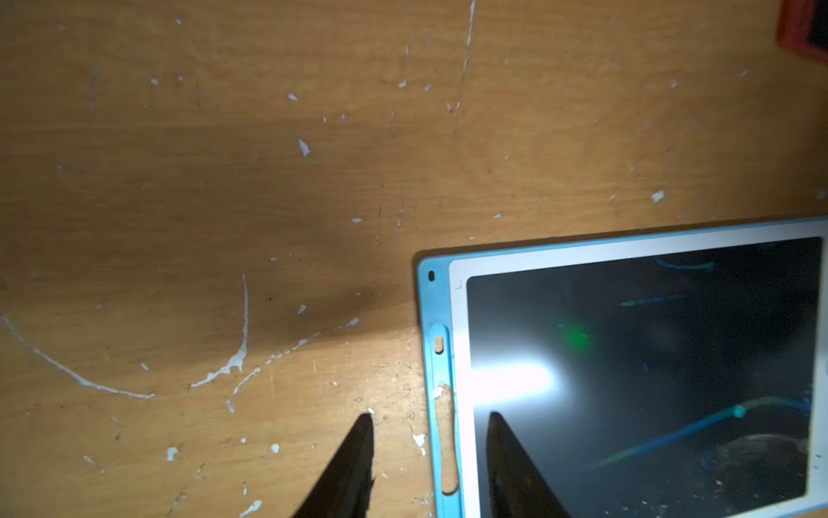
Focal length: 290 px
What's the depth of the drawing tablet in this frame (cm)? Round it.
17 centimetres
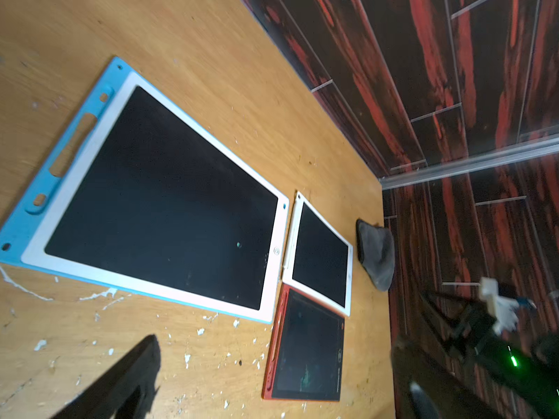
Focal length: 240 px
What's the depth of the white-framed tablet located at (159, 195) in this frame (cm)? Round it.
24 centimetres
